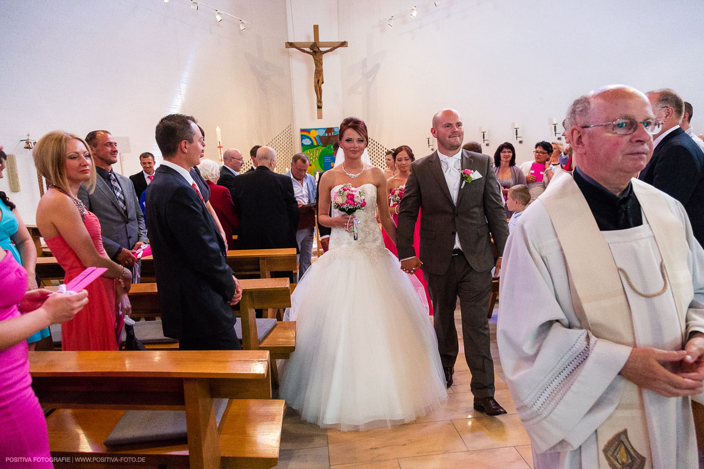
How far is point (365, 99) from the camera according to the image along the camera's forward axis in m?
11.3

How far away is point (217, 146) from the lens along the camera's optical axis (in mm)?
8945

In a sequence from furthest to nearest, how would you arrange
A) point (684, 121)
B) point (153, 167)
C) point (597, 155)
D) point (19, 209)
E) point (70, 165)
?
point (153, 167)
point (19, 209)
point (684, 121)
point (70, 165)
point (597, 155)

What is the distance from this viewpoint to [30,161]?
17.2ft

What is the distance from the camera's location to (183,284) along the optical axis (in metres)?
2.05

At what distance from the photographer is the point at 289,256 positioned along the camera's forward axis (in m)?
3.44

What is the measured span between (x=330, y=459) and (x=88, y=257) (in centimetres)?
166

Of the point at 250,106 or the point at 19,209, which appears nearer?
the point at 19,209

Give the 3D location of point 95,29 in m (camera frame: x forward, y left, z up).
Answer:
(6.11, 3.55, 2.85)

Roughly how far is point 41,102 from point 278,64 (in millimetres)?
6540

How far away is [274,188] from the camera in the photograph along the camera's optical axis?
4.26 meters

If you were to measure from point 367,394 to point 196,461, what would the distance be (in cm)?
126

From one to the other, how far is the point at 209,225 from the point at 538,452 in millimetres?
1619

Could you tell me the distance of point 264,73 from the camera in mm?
10500

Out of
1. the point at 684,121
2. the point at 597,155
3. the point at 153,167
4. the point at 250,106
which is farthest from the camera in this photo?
the point at 250,106

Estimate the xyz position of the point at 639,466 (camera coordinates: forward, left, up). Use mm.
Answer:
(1319, -859, -694)

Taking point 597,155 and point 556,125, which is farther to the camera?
point 556,125

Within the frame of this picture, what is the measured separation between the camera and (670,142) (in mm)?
2705

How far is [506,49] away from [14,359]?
29.9ft

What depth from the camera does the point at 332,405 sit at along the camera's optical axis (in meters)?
2.62

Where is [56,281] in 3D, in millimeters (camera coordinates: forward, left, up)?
(5539, 3711, -586)

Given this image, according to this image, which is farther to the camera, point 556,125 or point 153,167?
point 556,125

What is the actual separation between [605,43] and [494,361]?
20.6 ft
